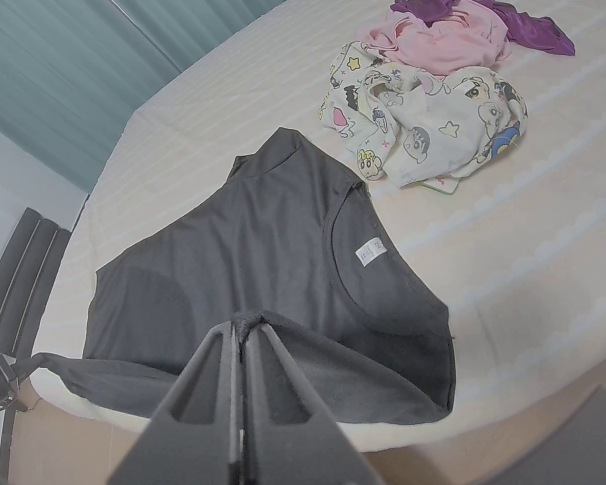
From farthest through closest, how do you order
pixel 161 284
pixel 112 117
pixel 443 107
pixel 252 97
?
pixel 112 117
pixel 252 97
pixel 161 284
pixel 443 107

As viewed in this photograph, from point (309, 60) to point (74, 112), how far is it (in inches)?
77.86

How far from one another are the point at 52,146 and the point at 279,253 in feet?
8.227

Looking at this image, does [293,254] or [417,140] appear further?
[293,254]

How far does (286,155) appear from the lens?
15.92 inches

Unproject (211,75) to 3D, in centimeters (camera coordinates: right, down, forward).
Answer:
(-32.3, -62.6, 80.0)

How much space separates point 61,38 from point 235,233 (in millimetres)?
1888

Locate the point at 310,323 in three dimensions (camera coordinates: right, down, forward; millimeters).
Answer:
(10, 87, 282)

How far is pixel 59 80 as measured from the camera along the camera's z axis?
1033mm

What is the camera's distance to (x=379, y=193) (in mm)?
322

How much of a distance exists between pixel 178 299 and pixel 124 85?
69.14 inches

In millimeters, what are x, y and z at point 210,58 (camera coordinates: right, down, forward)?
(-389, -844, 939)

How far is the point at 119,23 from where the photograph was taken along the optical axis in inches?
35.60

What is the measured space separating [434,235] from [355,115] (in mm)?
199

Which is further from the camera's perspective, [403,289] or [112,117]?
[112,117]

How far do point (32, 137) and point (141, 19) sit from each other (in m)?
1.517

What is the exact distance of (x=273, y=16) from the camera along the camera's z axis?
833 millimetres

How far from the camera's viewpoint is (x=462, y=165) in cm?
26.7

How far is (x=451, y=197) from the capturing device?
284 mm

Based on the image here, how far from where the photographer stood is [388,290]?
0.269m

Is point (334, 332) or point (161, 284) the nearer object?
point (334, 332)

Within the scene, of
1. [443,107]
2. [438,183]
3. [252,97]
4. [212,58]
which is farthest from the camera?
[212,58]

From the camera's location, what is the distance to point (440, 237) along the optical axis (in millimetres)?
272
